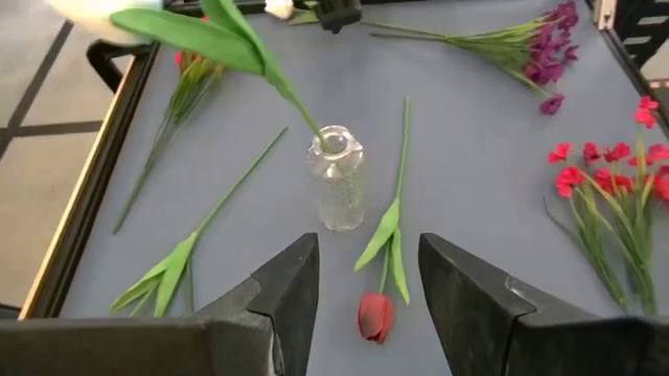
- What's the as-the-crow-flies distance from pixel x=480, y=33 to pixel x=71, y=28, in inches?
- The distance of pixel x=480, y=33 from pixel x=71, y=28 is about 99.0 inches.
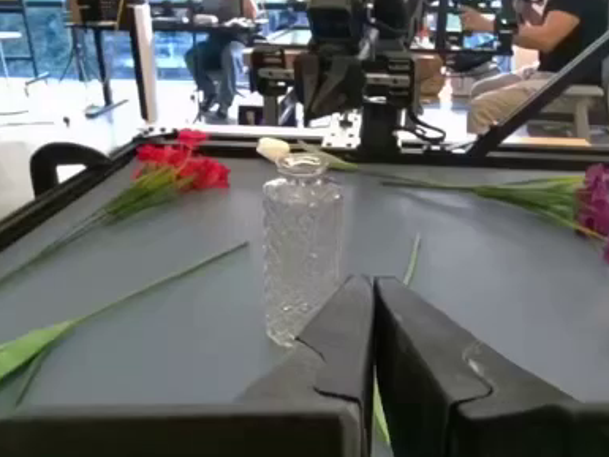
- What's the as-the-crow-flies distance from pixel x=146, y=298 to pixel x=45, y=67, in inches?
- The distance of pixel x=146, y=298 from pixel x=45, y=67 is about 169.1 inches.
